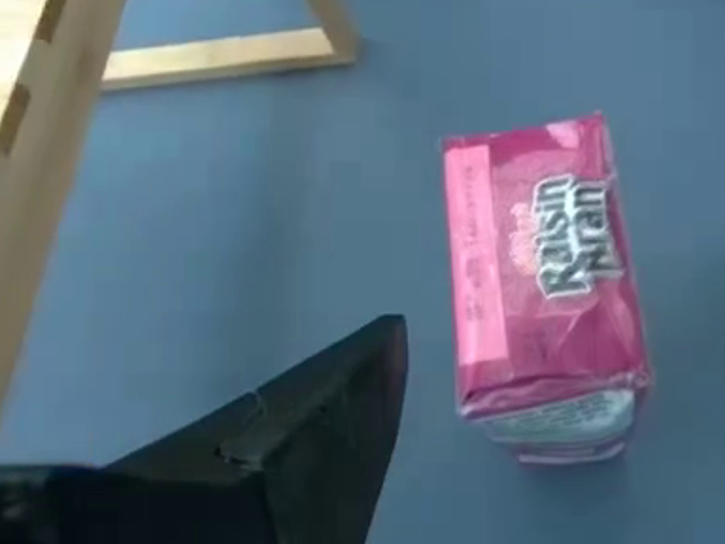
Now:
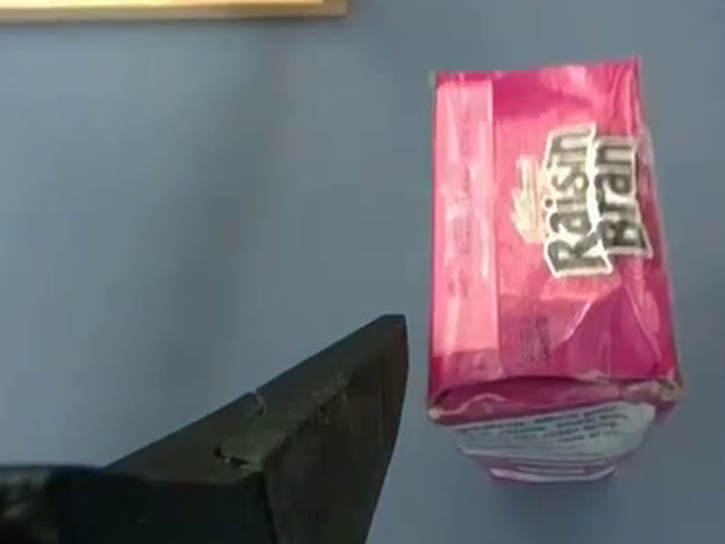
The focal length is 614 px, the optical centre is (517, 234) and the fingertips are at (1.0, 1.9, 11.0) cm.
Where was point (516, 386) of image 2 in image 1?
[524, 385]
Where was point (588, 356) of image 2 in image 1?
[577, 357]
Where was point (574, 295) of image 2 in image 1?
[563, 312]
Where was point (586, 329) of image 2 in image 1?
[574, 337]
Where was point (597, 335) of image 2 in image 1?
[583, 341]
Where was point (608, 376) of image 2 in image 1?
[593, 372]
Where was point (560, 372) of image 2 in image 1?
[557, 372]
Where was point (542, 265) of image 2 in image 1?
[537, 290]
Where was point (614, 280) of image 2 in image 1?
[593, 297]
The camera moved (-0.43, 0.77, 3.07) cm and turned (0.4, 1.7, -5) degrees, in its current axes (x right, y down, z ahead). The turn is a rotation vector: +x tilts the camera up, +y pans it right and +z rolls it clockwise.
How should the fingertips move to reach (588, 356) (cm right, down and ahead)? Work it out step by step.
In image 1: (577, 357)
Lens distortion: small
With the camera's turn undone = (577, 357) rotated by (-0.4, -1.7, 5) degrees = (548, 365)
Disparity in x = 548 - 588 = -40 px
Pixels from centre = 548 - 517 = 31 px
Depth = (focal length × move right - pixels from centre × move ahead) / disparity = (614 × (-0.43) - 31 × 3.07) / (-40) = (-264.02 - 95.17) / (-40) = -359.19 / (-40) = 9.0 cm
Right of the camera = (x - centre x) × depth / focal length = (588 - 517) × 9.0 / 614 = 1.0 cm
Down from the camera = (y - centre y) × depth / focal length = (356 - 234) × 9.0 / 614 = 1.8 cm
From the fingertips = (right, down, depth) - fingertips = (1.0, 1.8, 9.0) - (1.0, 1.9, 11.0) = (0.0, -0.1, -2.0) cm
Would the fingertips close on that exact spot? yes
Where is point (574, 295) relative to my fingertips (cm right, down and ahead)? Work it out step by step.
In image 1: (563, 312)
Lens distortion: small
With the camera's turn undone = (563, 312) rotated by (-0.4, -1.7, 5) degrees = (538, 319)
Disparity in x = 538 - 574 = -36 px
Pixels from centre = 538 - 517 = 21 px
Depth = (focal length × move right - pixels from centre × move ahead) / disparity = (614 × (-0.43) - 21 × 3.07) / (-36) = (-264.02 - 64.47) / (-36) = -328.49 / (-36) = 9.1 cm
Right of the camera = (x - centre x) × depth / focal length = (574 - 517) × 9.1 / 614 = 0.8 cm
Down from the camera = (y - centre y) × depth / focal length = (295 - 234) × 9.1 / 614 = 0.9 cm
From the fingertips = (right, down, depth) - fingertips = (0.8, 0.9, 9.1) - (1.0, 1.9, 11.0) = (-0.2, -1.0, -1.9) cm
Would the fingertips close on that exact spot? maybe
